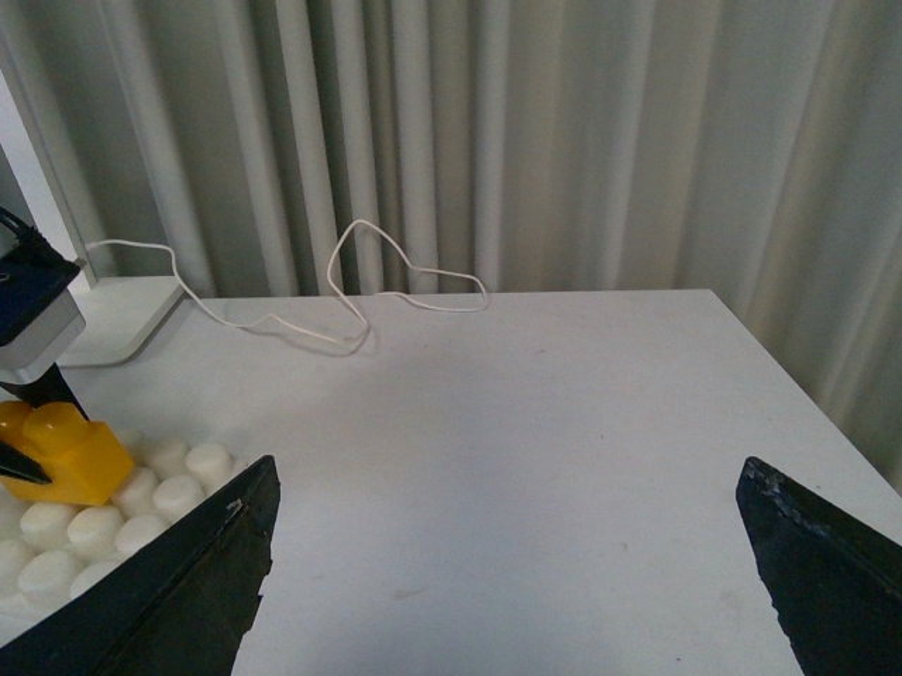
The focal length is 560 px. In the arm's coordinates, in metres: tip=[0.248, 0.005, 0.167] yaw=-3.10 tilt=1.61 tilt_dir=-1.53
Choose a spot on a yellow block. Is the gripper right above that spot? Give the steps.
Yellow block: at (86, 464)
Going straight down, the gripper lands: below the picture
Error right in the picture ≈ -0.210 m
Error up in the picture ≈ 0.156 m
Picture right, in the arm's axes = (cos(yaw), sin(yaw)) = (cos(-3.10), sin(-3.10)) = (-0.999, -0.042)
Picture up, in the arm's axes = (-sin(yaw), cos(yaw)) = (0.042, -0.999)
Move = error right × picture right + error up × picture up = -0.210 × (-0.999, -0.042) + 0.156 × (0.042, -0.999) = (0.216, -0.147) m
New position = tip + move = (0.248, 0.005) + (0.216, -0.147) = (0.464, -0.142) m
Distance to move = √(0.216² + (-0.147)²) = 0.261 m
Lined up (within 0.02 m)? 0.261 ≥ 0.02, so no
